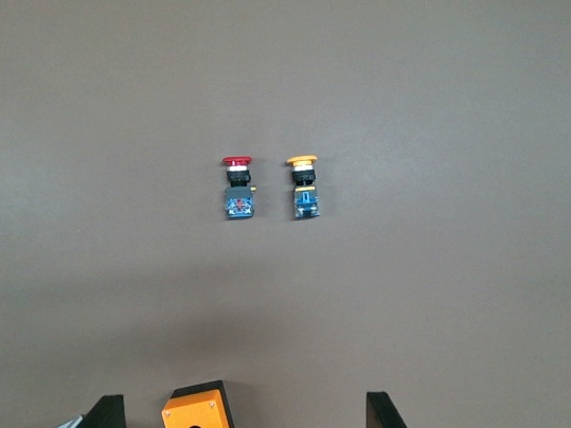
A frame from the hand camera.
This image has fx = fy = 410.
In the gripper frame, the vertical correction needed to align with the orange box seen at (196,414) is 7.3 inches down.
In the left-right direction, the orange box is displaced from the claw by 3.2 inches left.
Relative to the camera, the orange box sits at a depth of 20.3 inches.
